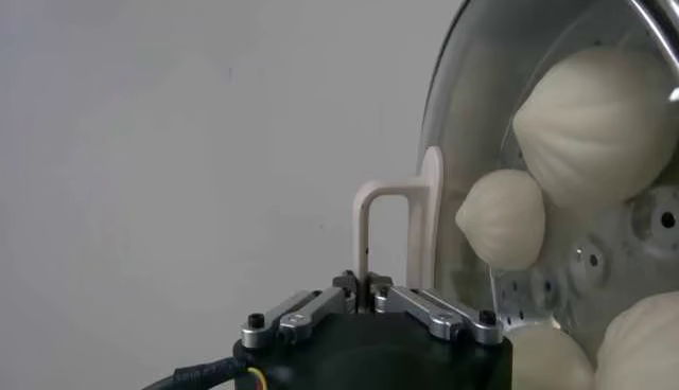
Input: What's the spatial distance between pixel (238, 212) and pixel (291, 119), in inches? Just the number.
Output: 6.3
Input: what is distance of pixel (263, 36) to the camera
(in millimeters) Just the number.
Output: 470
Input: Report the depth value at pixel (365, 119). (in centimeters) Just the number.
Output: 50.8
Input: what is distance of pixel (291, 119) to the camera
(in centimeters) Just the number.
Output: 49.7
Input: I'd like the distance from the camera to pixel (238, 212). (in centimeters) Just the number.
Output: 52.7
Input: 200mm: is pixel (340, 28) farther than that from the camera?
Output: yes
